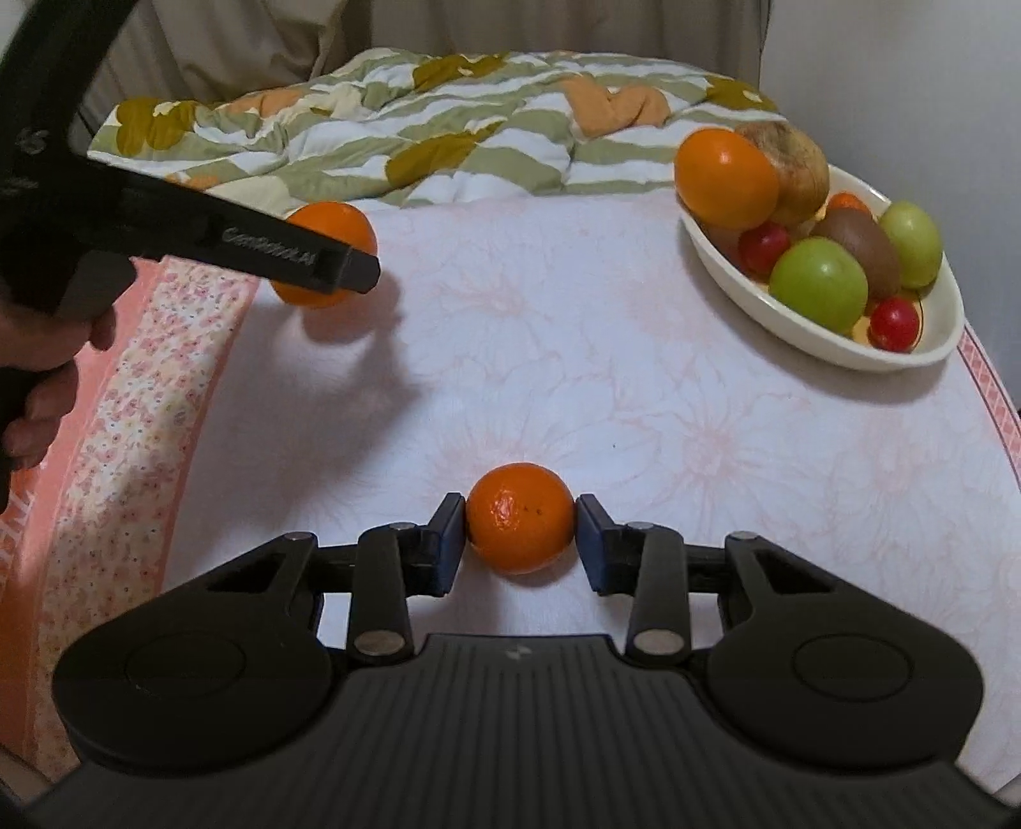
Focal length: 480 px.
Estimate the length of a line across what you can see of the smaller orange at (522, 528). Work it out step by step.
True span ≈ 3.3 cm
Endpoints: (514, 463), (528, 572)
Apparent span = sqrt((528 - 514)^2 + (572 - 463)^2) = 110 px
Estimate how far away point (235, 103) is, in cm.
78.4
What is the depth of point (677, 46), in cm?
107.9
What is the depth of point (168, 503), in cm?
18.4
